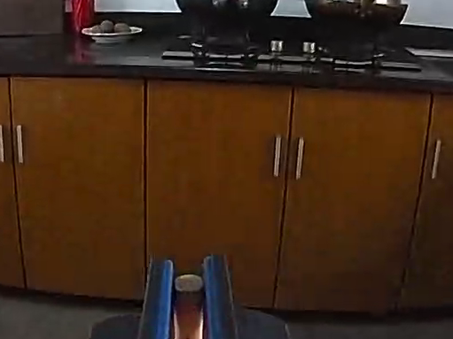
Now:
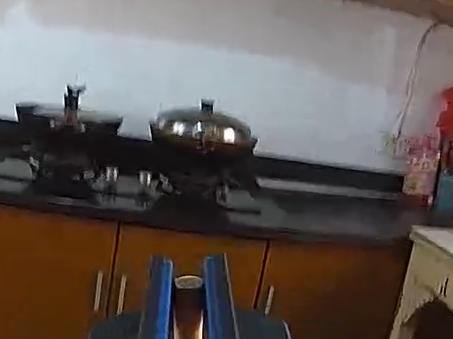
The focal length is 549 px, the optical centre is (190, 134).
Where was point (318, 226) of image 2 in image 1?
out of view
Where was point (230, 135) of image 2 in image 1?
[383, 0]
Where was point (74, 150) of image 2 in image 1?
[236, 29]
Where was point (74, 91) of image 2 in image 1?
out of view
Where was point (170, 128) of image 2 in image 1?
out of view
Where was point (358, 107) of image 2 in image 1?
out of view
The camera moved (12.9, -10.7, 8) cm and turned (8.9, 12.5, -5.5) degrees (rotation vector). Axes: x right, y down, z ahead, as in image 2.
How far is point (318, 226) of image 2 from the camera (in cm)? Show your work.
Match in image 1: out of view, so can't triangulate
Depth: about 140.5 cm
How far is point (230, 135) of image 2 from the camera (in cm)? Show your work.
Match in image 1: (383, 0)
Lens distortion: too large to triangulate
Depth: about 152.5 cm
